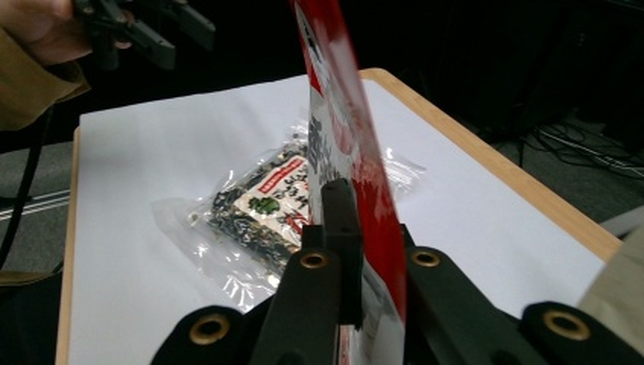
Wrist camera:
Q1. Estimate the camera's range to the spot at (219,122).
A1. 51.5cm

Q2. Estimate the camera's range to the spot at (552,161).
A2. 158.5cm

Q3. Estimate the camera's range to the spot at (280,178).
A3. 40.1cm

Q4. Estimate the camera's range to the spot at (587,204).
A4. 138.3cm

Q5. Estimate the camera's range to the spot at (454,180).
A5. 44.0cm

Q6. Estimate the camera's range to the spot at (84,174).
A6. 42.0cm

